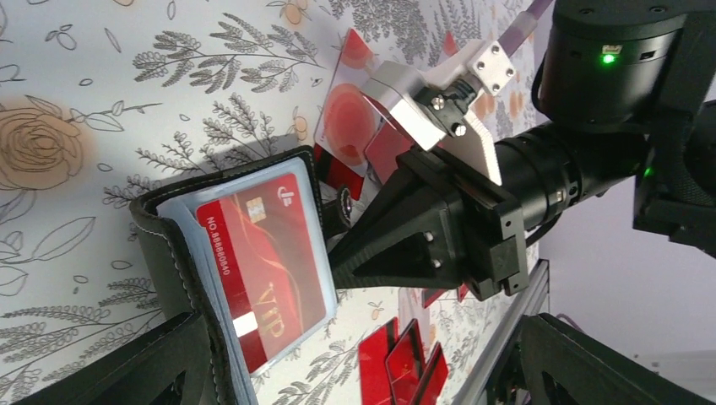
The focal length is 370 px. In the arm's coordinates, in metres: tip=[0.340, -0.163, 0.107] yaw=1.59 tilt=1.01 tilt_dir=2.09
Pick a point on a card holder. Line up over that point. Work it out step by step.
Card holder: at (172, 278)
Where the gripper would land: (177, 281)
Error right in the image ~ -0.017 m
Error up in the image ~ 0.008 m
Image right, in the arm's axes = (cos(yaw), sin(yaw)) = (cos(1.59), sin(1.59)) = (-0.019, 1.000)
Image up, in the arm's axes = (-sin(yaw), cos(yaw)) = (-1.000, -0.019)
Move = error right * image right + error up * image up = -0.017 * (-0.019, 1.000) + 0.008 * (-1.000, -0.019) = (-0.008, -0.017) m
Goal = tip + move = (0.340, -0.163) + (-0.008, -0.017) = (0.332, -0.180) m
Length of the move = sqrt((-0.008)**2 + (-0.017)**2) = 0.019 m
Lined up before the move (within 0.02 m)? 0.019 < 0.02, so yes
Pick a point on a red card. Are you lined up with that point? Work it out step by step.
Red card: at (252, 221)
Where the gripper would land: (177, 281)
Error right in the image ~ 0.024 m
Error up in the image ~ 0.025 m
Image right, in the arm's axes = (cos(yaw), sin(yaw)) = (cos(1.59), sin(1.59)) = (-0.019, 1.000)
Image up, in the arm's axes = (-sin(yaw), cos(yaw)) = (-1.000, -0.019)
Move = error right * image right + error up * image up = 0.024 * (-0.019, 1.000) + 0.025 * (-1.000, -0.019) = (-0.025, 0.024) m
Goal = tip + move = (0.340, -0.163) + (-0.025, 0.024) = (0.315, -0.139) m
Length of the move = sqrt((-0.025)**2 + 0.024**2) = 0.035 m
Lined up (within 0.02 m)? 0.035 >= 0.02, so no
